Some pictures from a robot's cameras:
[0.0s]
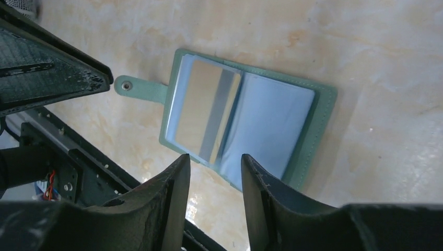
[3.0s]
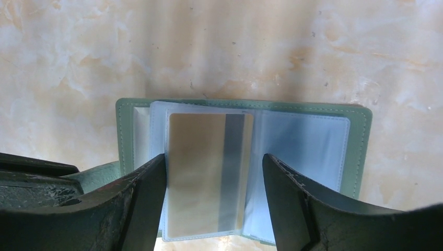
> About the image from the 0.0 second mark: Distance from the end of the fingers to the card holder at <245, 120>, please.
0.058 m
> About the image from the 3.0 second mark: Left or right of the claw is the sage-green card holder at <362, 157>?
Right
